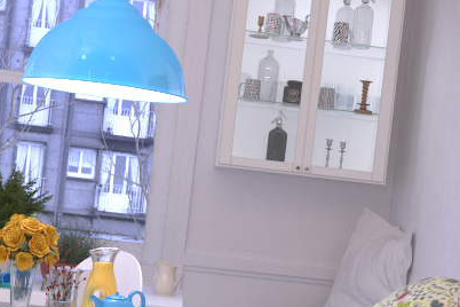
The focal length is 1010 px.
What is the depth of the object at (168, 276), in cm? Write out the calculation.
Opposite edges: (163, 260), (163, 296)
Physical size: about 16.4 cm
Size in pixels = 296 - 260 = 36 px
Distance from the camera = focal length * physical size / size in pixels = 1010 * 16.4 / 36 = 460.1 cm
